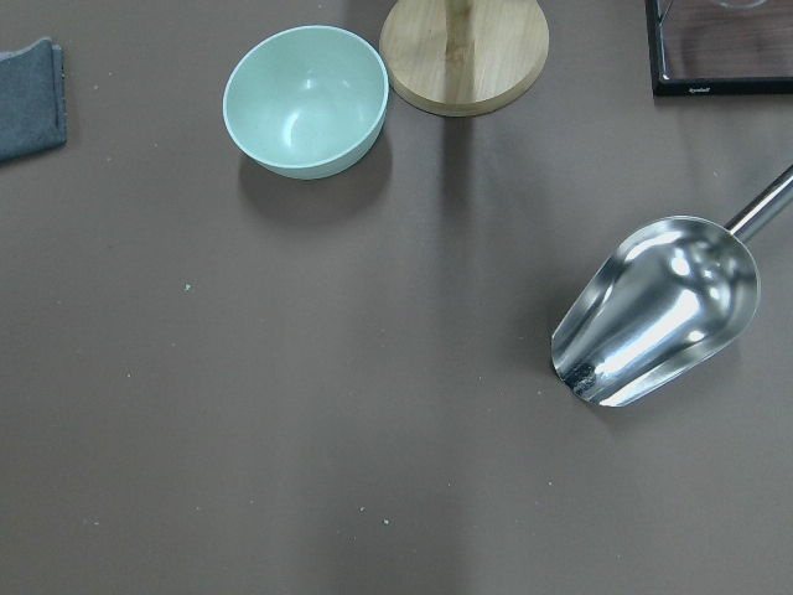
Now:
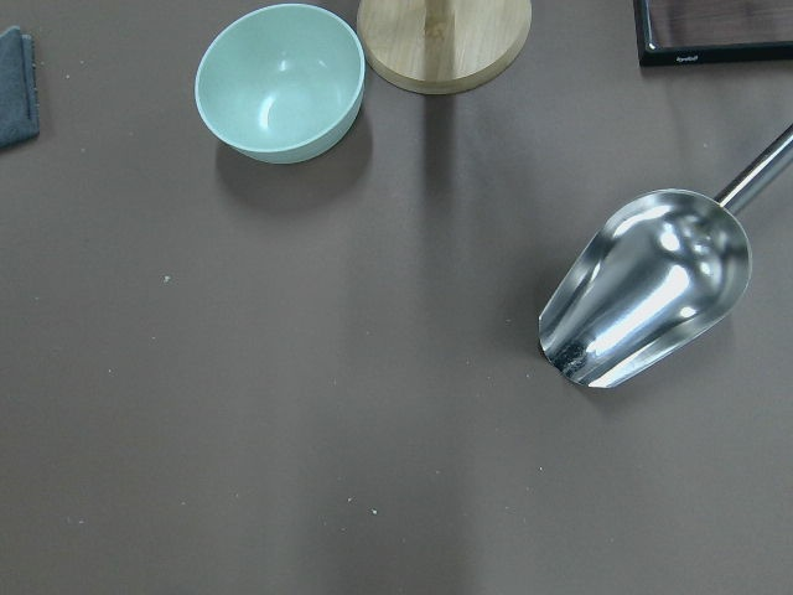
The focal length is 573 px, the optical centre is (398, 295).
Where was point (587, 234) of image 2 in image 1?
[600, 257]
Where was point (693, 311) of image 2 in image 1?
[701, 335]
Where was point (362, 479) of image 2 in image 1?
[374, 489]
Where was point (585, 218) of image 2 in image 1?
[598, 241]
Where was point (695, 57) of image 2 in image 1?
[707, 89]
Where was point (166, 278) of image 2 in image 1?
[187, 286]
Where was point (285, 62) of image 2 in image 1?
[310, 81]
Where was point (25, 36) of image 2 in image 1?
[55, 47]
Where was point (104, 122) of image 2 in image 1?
[130, 132]
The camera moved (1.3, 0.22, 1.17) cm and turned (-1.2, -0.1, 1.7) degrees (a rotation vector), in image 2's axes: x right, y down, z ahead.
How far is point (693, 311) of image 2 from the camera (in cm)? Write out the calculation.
Same point in image 1: (701, 335)
Lens distortion: small
Without the rotation = (701, 335) rotated by (1.2, 0.1, -1.7) degrees = (703, 314)
Shift in x = 703 - 693 = 10 px
Pixels from centre = 703 - 398 = 305 px
Depth = (focal length · move right - pixels from centre · move ahead) / shift = (573 · 1.3 - 305 · 1.17) / 10 = (744.9 - 356.85) / 10 = 388.05 / 10 = 38.8 cm
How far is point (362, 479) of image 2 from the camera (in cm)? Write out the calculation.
Same point in image 1: (374, 489)
Lens distortion: small
Without the rotation = (374, 489) rotated by (1.2, 0.1, -1.7) degrees = (381, 476)
Shift in x = 381 - 362 = 19 px
Pixels from centre = 381 - 398 = -17 px
Depth = (focal length · move right - pixels from centre · move ahead) / shift = (573 · 1.3 - (-17) · 1.17) / 19 = (744.9 - (-19.89)) / 19 = 764.79 / 19 = 40.3 cm
